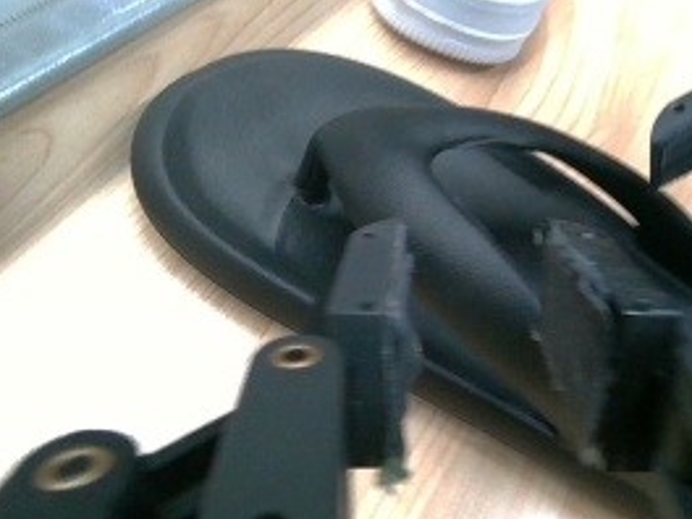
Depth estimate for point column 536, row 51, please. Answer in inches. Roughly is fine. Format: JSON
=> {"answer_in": 11}
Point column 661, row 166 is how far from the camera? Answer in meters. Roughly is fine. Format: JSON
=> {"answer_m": 0.14}
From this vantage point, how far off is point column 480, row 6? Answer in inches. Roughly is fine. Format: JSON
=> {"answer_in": 9}
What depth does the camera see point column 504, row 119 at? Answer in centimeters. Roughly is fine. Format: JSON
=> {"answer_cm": 17}
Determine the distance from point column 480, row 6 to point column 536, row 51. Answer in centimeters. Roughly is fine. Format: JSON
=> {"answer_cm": 7}
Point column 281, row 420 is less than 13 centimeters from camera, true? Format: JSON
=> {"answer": true}
